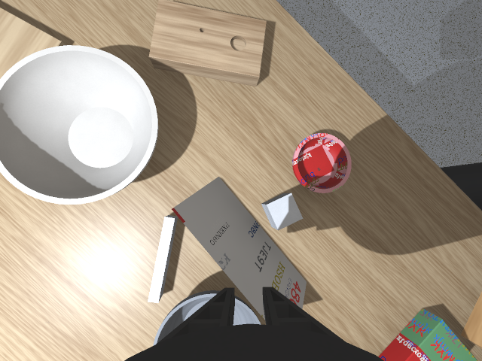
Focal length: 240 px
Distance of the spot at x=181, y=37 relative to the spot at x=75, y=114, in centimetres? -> Roughly 11.2 cm.
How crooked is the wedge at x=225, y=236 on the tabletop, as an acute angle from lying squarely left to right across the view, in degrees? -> Roughly 50°.
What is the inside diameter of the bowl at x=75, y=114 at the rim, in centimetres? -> Roughly 10.4 cm.
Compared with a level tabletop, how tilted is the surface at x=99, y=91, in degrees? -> Roughly 47°.
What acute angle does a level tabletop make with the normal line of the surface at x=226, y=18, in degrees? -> Roughly 90°.
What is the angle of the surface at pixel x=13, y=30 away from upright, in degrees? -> Roughly 90°.
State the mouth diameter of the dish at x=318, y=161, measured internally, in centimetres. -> Roughly 4.7 cm.
